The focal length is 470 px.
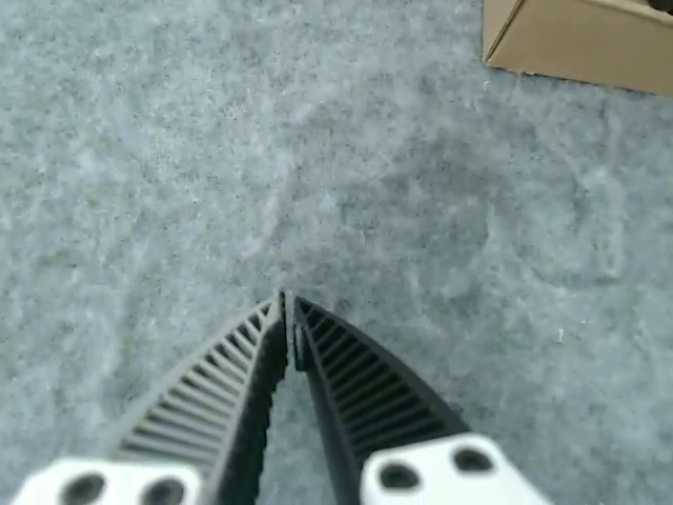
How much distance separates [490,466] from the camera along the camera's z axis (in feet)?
0.235

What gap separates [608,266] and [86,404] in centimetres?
16.0

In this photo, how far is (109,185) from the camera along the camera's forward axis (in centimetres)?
15.1

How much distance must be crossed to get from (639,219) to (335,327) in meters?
0.113

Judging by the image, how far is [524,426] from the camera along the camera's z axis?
5.31 inches

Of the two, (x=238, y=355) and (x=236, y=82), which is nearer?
(x=238, y=355)

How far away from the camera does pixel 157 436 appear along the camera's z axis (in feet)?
0.264

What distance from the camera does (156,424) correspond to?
0.272 feet

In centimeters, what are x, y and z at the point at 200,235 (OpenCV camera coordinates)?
(-4.2, -0.7, 14.8)

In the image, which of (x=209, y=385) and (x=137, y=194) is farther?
(x=137, y=194)

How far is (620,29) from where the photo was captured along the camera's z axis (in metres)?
0.152

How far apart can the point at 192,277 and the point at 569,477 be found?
0.400 ft

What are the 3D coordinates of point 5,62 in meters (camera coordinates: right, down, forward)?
(-0.114, -0.067, 0.163)

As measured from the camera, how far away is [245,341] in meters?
0.105

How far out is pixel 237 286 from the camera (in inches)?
5.63

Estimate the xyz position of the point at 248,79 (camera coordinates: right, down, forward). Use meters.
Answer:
(-0.030, -0.062, 0.166)

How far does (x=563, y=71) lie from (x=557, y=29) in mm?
20

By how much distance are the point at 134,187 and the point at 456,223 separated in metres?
0.104

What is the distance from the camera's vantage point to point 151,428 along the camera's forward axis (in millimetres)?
82

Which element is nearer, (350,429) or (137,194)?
(350,429)

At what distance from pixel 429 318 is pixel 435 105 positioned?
0.247ft
